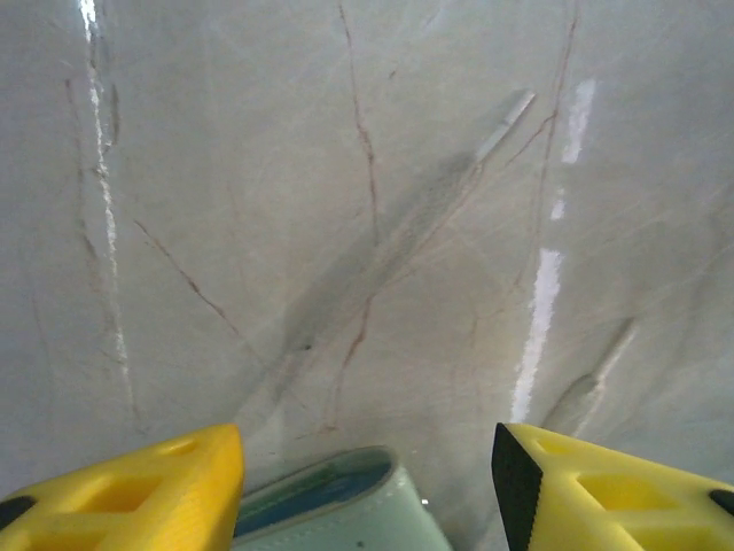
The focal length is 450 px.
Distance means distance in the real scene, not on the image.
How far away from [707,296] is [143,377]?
0.461 feet

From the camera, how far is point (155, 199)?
0.101 meters

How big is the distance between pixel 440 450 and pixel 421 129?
82 mm

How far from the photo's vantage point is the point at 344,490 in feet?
0.364

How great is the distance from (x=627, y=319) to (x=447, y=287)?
0.045m

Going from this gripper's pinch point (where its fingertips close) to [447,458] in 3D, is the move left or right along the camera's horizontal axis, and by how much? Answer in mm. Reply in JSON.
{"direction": "right", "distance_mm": 22}

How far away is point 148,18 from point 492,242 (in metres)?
0.086

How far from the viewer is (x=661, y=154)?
9.6 cm

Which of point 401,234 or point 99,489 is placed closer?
point 99,489

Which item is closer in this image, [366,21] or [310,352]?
[366,21]

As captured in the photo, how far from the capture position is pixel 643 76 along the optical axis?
92 millimetres

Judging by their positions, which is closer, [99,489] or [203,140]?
[99,489]

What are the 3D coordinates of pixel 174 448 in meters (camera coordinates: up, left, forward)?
(-0.030, 0.033, 0.079)

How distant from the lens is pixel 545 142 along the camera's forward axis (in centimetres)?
9.6

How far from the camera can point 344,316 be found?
0.110m

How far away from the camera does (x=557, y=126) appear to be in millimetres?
95

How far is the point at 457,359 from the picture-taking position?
11.3cm

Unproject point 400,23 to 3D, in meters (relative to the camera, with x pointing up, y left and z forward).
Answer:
(0.051, -0.008, 0.090)

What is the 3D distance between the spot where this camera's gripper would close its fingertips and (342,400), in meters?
0.025

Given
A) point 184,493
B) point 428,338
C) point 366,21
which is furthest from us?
point 428,338

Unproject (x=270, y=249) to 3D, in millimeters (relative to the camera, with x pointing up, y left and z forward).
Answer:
(6, 21, 105)

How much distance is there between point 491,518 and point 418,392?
4.7 centimetres

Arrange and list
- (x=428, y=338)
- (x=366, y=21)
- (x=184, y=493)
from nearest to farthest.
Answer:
(x=184, y=493)
(x=366, y=21)
(x=428, y=338)

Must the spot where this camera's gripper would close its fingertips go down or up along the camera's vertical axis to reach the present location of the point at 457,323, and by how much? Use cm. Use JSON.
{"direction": "up", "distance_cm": 2.4}

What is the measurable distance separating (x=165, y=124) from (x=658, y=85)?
104 mm

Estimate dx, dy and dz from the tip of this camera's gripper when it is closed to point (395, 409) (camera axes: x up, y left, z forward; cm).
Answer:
(0.1, -0.7, 2.4)

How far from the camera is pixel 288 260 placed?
0.105 metres
